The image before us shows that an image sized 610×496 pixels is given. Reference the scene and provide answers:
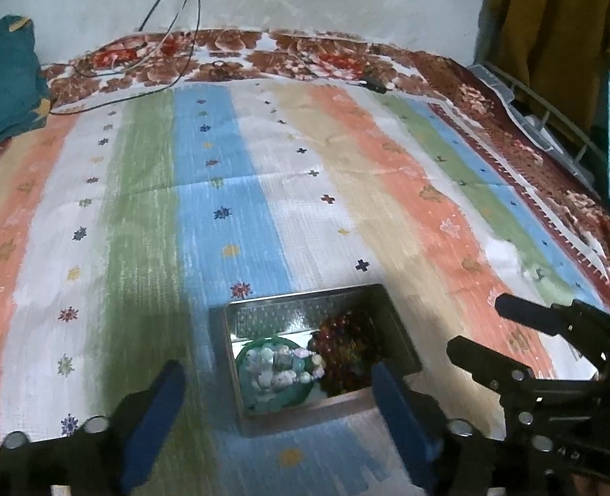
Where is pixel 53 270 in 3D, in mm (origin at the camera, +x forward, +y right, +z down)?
(271, -286, 16)

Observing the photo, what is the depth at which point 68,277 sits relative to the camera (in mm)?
270

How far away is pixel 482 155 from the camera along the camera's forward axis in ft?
2.309

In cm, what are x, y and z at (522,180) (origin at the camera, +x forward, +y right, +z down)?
(67.7, 58.4, -19.8)

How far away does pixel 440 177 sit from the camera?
1.794 feet

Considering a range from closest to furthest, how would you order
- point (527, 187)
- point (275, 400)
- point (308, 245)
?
1. point (275, 400)
2. point (308, 245)
3. point (527, 187)

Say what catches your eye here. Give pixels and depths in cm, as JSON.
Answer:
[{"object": "silver metal tin", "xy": [258, 314], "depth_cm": 24.5}]

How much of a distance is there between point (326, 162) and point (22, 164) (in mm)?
553

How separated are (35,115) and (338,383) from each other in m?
0.833

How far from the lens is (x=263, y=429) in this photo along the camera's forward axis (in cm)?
19.7

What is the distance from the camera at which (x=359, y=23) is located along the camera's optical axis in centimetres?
90.3

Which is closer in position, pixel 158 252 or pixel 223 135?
pixel 158 252

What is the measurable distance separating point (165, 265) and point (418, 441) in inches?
11.93

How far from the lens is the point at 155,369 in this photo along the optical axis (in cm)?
23.0

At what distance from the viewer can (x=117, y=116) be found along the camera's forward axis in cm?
50.6

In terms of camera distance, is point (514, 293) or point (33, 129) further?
point (33, 129)

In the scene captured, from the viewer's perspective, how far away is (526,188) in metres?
0.651

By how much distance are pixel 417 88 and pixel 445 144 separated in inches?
13.83
